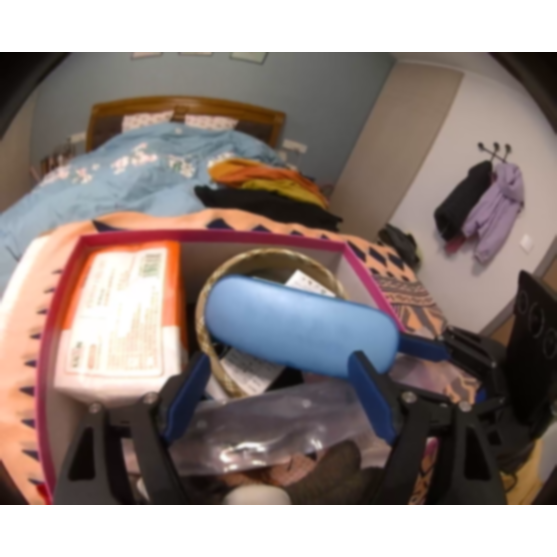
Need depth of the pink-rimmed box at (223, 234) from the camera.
187 millimetres, roughly.
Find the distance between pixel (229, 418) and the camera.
Depth: 111 millimetres.
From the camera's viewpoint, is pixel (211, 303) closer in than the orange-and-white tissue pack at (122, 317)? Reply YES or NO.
NO
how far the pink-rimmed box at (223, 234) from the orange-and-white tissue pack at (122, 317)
It's about 115 millimetres.
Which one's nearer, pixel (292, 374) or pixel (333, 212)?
Pixel (292, 374) is the nearer one.
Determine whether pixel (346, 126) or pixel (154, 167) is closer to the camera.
Pixel (154, 167).
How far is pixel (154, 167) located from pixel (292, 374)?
Close to 948 millimetres.
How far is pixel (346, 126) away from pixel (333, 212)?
Roughly 1015 millimetres.
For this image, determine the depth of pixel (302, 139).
I'd say 1671 millimetres.
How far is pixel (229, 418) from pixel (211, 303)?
It's about 83 millimetres.
